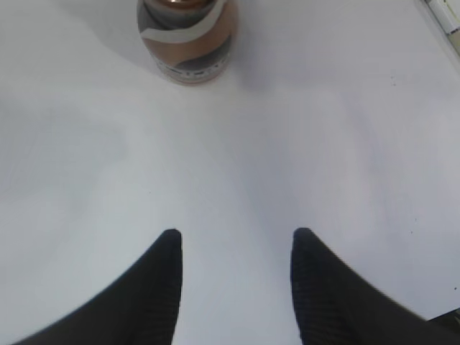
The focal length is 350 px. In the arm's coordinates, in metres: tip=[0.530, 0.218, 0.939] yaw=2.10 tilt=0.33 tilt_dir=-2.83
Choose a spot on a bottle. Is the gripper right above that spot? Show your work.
Bottle: at (189, 35)
Where the gripper would land: (219, 189)
Gap right in the image ≈ -0.019 m
Gap up in the image ≈ 0.091 m
Image right, in the arm's axes = (cos(yaw), sin(yaw)) = (cos(2.10), sin(2.10)) = (-0.505, 0.863)
Image up, in the arm's axes = (-sin(yaw), cos(yaw)) = (-0.863, -0.505)
Move = gap right · image right + gap up · image up = -0.019 · (-0.505, 0.863) + 0.091 · (-0.863, -0.505) = (-0.069, -0.062) m
New position = tip + move = (0.530, 0.218) + (-0.069, -0.062) = (0.461, 0.156) m
Length of the move = √((-0.069)² + (-0.062)²) = 0.093 m
Lined up (within 0.02 m)? 0.093 ≥ 0.02, so no
